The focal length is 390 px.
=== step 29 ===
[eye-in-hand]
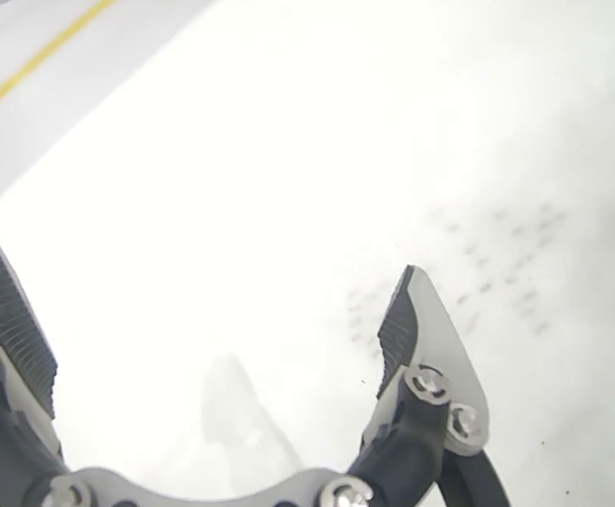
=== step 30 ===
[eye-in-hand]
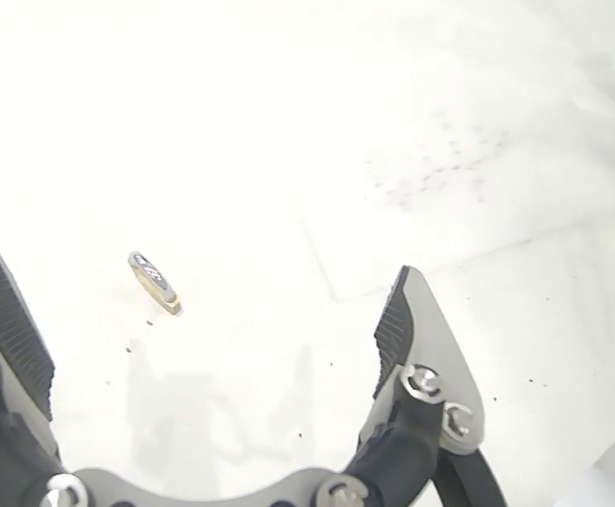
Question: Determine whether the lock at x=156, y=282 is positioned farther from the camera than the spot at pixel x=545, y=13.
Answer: No.

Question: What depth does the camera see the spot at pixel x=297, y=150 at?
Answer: 32.9 centimeters.

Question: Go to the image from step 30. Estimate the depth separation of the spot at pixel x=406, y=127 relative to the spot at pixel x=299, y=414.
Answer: 8.9 centimeters.

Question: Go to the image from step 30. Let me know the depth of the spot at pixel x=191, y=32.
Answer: 34.0 centimeters.

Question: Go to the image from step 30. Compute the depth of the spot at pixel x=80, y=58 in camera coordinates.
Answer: 30.3 centimeters.

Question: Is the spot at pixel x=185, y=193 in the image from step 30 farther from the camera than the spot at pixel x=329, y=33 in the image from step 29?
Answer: No.

